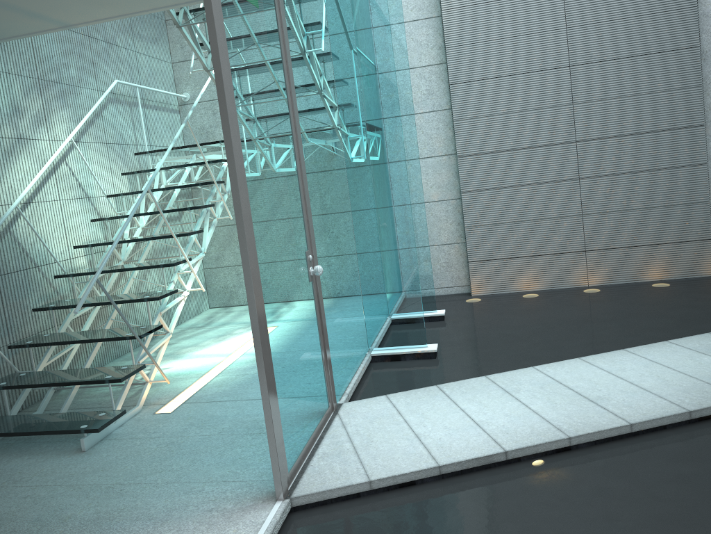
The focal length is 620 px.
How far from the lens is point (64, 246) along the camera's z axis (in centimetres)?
417

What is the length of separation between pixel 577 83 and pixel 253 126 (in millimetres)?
3677

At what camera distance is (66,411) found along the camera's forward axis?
128 inches

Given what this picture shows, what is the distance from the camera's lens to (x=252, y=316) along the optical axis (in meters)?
2.14

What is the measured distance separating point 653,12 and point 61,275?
4820mm

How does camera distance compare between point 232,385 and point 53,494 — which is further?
point 232,385

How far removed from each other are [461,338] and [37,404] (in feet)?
8.91

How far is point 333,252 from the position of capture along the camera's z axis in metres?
3.32

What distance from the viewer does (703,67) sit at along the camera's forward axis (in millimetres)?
5079

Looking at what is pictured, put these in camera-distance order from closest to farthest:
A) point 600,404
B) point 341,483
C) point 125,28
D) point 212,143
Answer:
point 341,483 → point 600,404 → point 212,143 → point 125,28

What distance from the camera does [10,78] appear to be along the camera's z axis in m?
3.83

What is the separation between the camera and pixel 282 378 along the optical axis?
7.70ft

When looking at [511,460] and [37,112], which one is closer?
[511,460]

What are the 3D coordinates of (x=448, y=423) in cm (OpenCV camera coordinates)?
(41, 78, 269)

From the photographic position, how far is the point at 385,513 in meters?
2.15

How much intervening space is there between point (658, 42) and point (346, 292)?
11.3ft

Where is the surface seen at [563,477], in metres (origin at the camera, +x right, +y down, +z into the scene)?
(0.76, 0.84, 2.24)

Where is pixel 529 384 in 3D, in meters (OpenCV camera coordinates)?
(0.86, 0.68, 3.04)

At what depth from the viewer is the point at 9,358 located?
359cm

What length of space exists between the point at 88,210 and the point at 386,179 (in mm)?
2228

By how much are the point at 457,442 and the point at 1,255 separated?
2.83 metres

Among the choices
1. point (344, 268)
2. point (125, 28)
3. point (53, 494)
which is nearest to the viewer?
point (53, 494)

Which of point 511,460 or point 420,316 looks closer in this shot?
point 511,460
